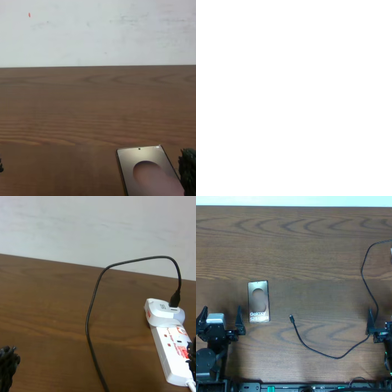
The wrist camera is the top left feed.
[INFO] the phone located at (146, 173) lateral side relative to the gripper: Right
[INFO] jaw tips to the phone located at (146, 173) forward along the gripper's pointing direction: 12 cm
